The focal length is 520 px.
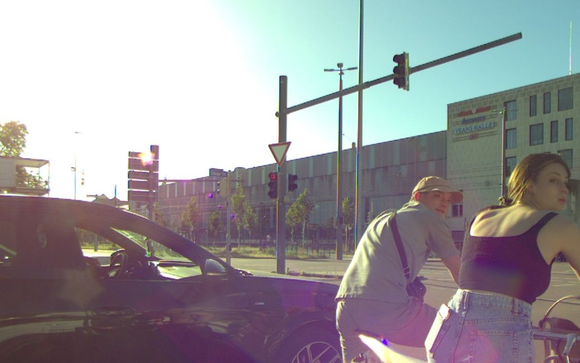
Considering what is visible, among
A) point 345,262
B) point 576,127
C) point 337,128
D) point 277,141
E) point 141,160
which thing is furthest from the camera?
point 576,127

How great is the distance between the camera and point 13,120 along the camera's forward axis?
64.5 meters

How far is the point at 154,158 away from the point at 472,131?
172 feet

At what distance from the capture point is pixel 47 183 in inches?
1820

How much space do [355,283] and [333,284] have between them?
129 mm

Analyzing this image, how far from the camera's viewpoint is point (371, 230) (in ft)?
8.78

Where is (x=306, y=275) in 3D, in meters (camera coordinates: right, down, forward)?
(0.15, 0.83, 4.68)

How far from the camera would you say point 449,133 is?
249ft

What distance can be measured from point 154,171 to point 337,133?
50.5ft

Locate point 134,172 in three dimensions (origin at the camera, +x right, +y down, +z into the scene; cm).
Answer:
(-985, -56, 3224)

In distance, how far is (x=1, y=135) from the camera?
61.5 m

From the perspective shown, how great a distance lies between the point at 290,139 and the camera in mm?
16366

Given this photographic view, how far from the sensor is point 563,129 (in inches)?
2541

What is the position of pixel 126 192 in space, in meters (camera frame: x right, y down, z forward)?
(-10.27, 0.64, 32.00)

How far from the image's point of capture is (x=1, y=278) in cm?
276

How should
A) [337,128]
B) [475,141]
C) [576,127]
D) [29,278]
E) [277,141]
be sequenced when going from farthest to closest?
[475,141]
[576,127]
[337,128]
[277,141]
[29,278]

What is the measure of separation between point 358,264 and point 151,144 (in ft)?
105

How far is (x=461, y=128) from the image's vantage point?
74.5 m

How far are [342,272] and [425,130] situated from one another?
7961 centimetres

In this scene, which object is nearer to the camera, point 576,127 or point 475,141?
point 576,127

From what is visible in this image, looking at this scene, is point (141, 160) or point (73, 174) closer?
point (141, 160)

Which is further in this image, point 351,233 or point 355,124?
point 355,124

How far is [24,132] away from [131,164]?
39481 mm
